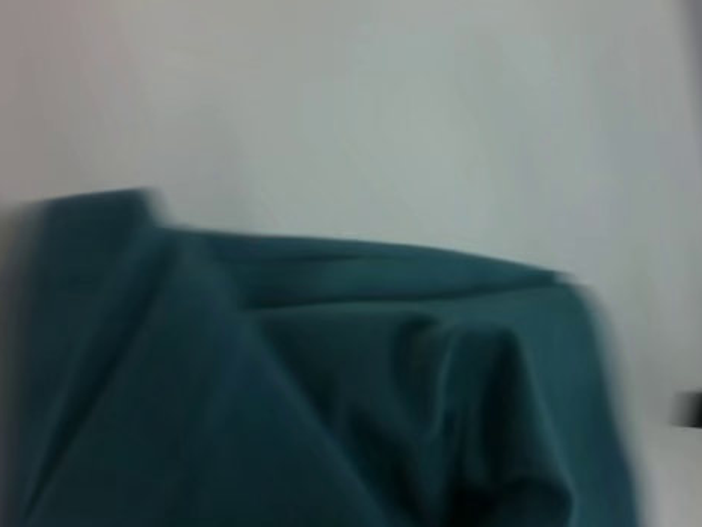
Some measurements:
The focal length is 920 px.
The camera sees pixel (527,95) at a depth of 56.9 cm.
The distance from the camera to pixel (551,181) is 57.0 cm.
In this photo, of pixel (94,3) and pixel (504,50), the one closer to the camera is pixel (94,3).
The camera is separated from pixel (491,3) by 55.6 cm.
